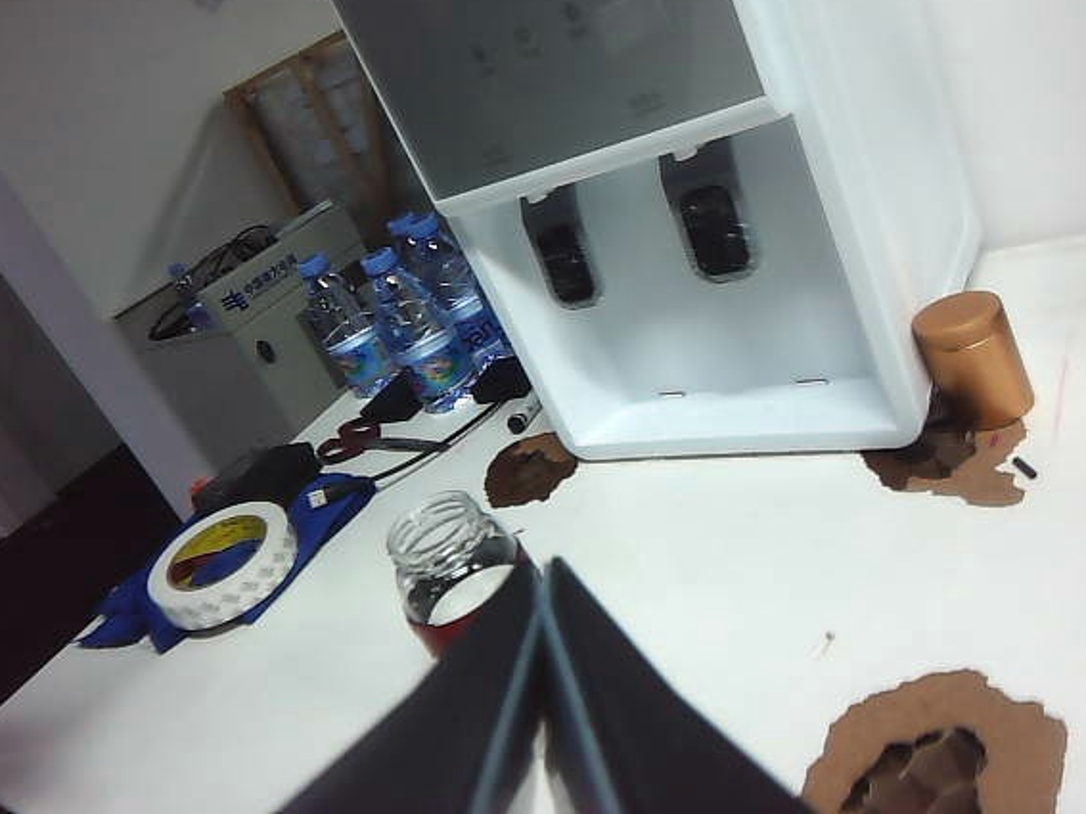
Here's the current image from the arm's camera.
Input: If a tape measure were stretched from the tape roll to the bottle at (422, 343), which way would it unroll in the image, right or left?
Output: right
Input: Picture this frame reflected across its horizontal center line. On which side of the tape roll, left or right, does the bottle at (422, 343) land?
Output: right
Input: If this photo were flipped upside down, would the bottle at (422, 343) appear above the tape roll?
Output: no
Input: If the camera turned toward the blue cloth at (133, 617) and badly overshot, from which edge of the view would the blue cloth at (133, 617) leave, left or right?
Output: right
